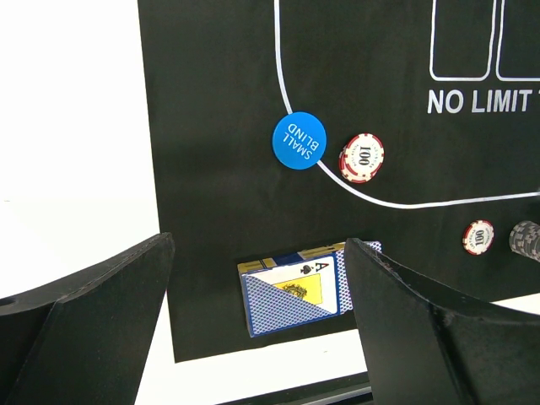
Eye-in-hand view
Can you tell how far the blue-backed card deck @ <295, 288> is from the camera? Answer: 0.304 m.
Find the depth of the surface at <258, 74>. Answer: 0.279 m.
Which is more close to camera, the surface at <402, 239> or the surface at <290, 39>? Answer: The surface at <290, 39>.
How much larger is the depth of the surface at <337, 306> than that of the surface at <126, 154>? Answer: 0.054 m.
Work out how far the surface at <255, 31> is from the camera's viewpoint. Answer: 0.271 m.
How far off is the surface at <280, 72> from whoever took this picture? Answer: 0.283 m.
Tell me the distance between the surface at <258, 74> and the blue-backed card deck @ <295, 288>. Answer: 0.190 m.
